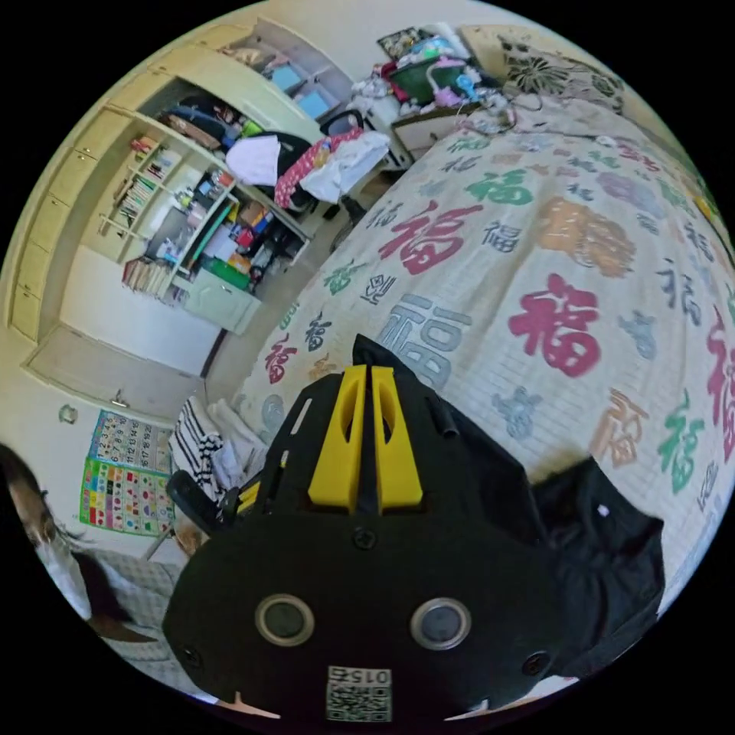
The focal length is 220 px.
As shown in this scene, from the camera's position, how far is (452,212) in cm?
31.8

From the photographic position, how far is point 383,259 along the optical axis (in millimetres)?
372

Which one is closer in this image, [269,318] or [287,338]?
[287,338]

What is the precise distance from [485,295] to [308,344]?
31.8 cm

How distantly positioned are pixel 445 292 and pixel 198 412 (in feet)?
1.647

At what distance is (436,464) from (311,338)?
0.383 meters

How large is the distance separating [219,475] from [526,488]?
0.474 metres

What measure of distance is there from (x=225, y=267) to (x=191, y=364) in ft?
4.095

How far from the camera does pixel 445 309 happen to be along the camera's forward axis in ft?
0.882

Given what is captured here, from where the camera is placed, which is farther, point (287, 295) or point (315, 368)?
point (287, 295)

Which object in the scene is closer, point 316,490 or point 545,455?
point 316,490

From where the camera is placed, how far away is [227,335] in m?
2.082

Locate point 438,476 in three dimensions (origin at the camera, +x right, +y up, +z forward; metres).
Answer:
(0.022, -0.033, 0.064)

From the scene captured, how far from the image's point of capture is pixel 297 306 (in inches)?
19.26

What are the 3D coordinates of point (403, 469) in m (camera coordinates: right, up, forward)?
(0.011, -0.031, 0.066)

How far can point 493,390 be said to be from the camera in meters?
0.209

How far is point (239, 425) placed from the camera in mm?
437

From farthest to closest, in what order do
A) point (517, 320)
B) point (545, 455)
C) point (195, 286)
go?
1. point (195, 286)
2. point (517, 320)
3. point (545, 455)

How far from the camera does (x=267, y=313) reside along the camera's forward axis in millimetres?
1601

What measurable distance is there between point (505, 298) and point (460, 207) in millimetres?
232

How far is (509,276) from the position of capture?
0.227 metres

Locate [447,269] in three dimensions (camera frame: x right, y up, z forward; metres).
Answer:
(0.115, 0.153, 0.285)

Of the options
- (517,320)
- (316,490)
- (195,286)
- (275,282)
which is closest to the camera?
(316,490)
